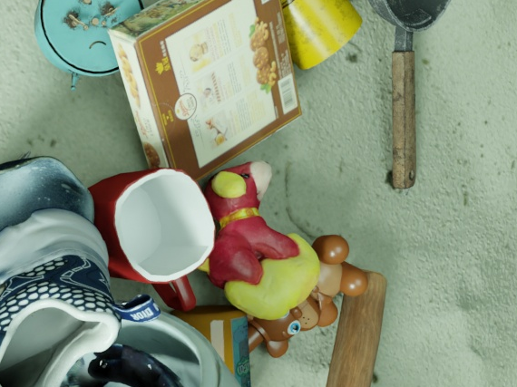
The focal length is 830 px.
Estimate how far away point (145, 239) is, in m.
0.626
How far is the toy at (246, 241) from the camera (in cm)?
70.2
